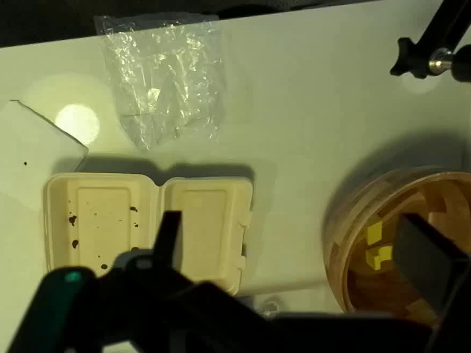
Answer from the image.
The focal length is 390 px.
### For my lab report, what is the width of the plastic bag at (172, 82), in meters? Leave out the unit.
0.159

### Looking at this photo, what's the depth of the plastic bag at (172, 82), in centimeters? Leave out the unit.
56.5

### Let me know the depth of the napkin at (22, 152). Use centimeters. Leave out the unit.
55.9

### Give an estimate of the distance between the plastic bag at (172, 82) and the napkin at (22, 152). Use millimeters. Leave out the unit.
234

